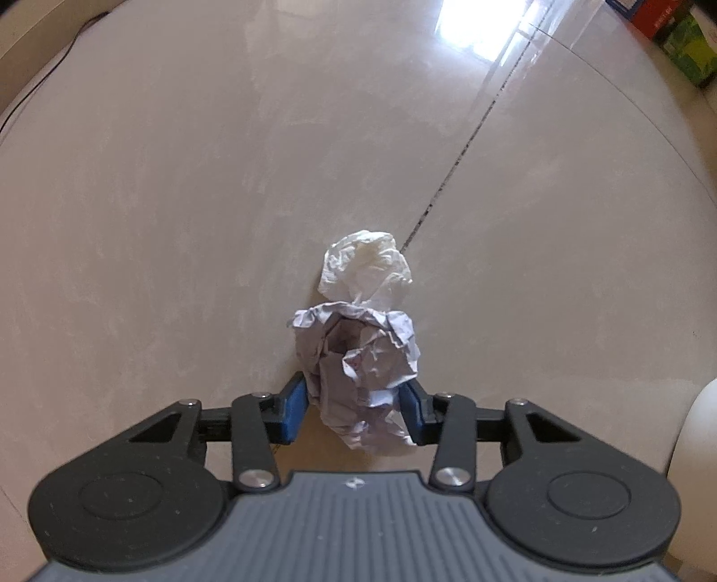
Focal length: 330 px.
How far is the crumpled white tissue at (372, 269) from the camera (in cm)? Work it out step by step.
Actual size ≈ 4.8 cm
Edges: (323, 260), (411, 277)
Apparent size = √((411 − 323)² + (277 − 260)²) = 90 px
Distance = focal length × actual size ÷ apparent size = 330 × 4.8 ÷ 90 = 17.6 cm
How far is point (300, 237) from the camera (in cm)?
19.2
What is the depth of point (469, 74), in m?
0.259
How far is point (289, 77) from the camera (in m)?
0.232
